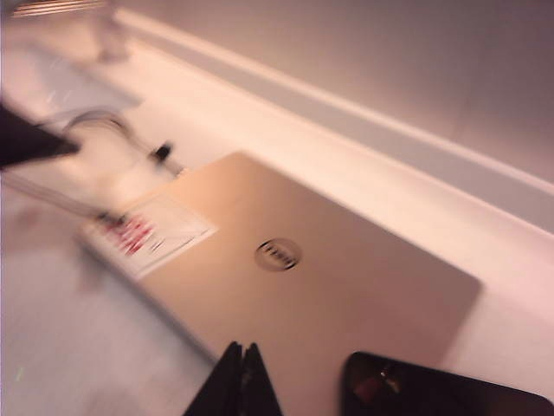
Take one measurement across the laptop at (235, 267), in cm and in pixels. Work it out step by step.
True size ≈ 30.0 cm
Endpoints: (124, 207), (407, 361)
Size in the image = sqrt((407 - 124)^2 + (361 - 207)^2) = 322 px
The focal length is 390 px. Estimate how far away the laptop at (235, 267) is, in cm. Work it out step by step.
Distance = focal length * true size / size in the image = 390 * 30.0 / 322 = 36.3 cm
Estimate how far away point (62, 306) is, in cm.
33.4
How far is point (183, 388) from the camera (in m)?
0.289
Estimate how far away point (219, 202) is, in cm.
42.7
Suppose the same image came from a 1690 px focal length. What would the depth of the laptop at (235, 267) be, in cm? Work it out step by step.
Distance = focal length * true size / size in the image = 1690 * 30.0 / 322 = 157.5 cm
